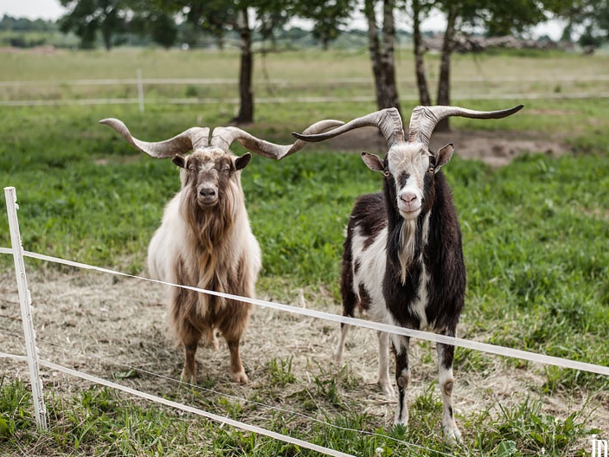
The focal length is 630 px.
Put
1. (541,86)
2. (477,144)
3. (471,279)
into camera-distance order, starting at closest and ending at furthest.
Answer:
(471,279) → (477,144) → (541,86)

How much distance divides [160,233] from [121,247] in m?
2.12

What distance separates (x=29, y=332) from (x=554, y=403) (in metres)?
3.61

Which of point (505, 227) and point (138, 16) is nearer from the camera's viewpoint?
point (505, 227)

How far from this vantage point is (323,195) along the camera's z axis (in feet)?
28.9

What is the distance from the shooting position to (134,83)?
24.6 meters

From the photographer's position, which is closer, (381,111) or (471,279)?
(381,111)

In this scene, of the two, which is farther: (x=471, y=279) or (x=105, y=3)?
(x=105, y=3)

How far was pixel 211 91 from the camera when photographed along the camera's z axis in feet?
79.1

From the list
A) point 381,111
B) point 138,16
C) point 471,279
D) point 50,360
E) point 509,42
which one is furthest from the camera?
point 138,16

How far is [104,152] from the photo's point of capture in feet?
40.3

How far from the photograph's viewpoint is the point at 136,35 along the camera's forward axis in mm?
58130

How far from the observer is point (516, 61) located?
3771cm

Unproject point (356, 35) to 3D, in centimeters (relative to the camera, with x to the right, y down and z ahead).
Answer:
(114, -419, 1347)

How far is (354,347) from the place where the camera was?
5.54 meters

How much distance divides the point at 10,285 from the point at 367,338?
12.5 ft

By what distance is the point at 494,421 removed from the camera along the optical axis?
13.7ft

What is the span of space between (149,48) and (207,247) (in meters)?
52.6

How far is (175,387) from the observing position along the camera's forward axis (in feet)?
16.3

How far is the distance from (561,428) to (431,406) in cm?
90

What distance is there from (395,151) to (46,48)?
43.3 m

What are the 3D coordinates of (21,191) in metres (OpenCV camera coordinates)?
(-3.98, -0.52, 9.03)

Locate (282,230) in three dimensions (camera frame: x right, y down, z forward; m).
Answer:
(-0.26, 0.03, 7.58)
